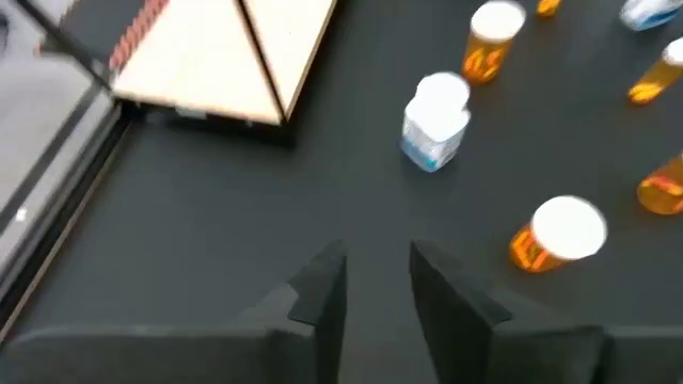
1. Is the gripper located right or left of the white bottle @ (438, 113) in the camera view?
left
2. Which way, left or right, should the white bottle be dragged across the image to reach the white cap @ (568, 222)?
right
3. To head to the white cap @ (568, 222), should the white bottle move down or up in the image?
down
